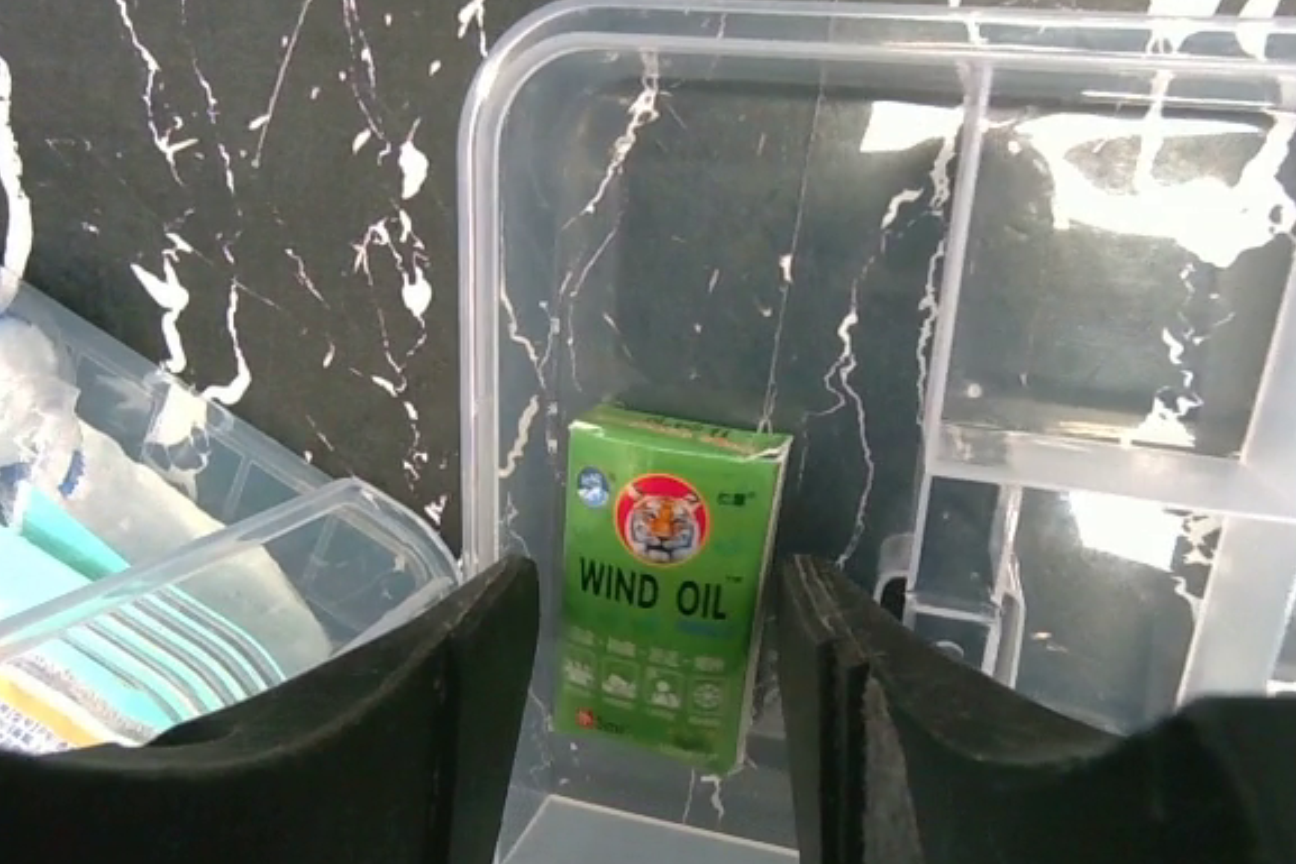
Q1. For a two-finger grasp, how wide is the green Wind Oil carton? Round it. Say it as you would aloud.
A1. Three centimetres

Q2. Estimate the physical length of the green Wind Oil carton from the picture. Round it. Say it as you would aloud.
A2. Five centimetres

